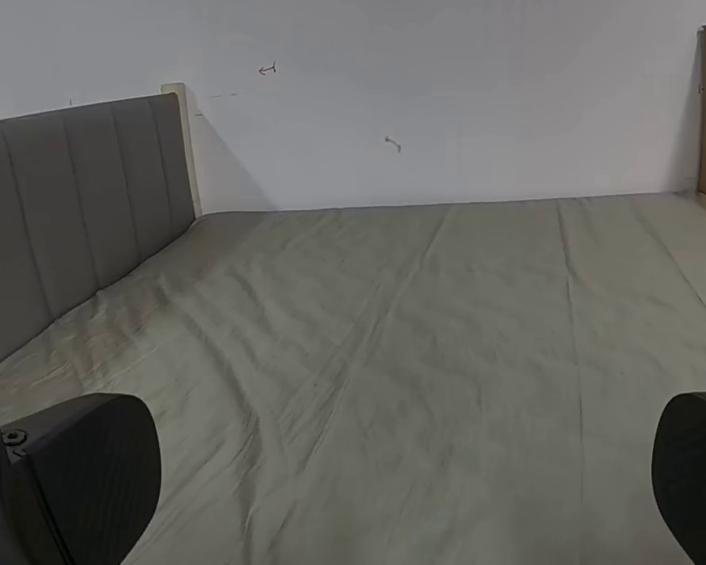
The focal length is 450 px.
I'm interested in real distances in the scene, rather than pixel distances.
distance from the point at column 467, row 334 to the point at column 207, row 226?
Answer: About 32.5 inches.
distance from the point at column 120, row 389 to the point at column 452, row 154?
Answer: About 38.0 inches.
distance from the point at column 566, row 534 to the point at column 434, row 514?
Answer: About 4.4 inches.
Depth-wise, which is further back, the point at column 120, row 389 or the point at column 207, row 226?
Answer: The point at column 207, row 226 sits farther back.
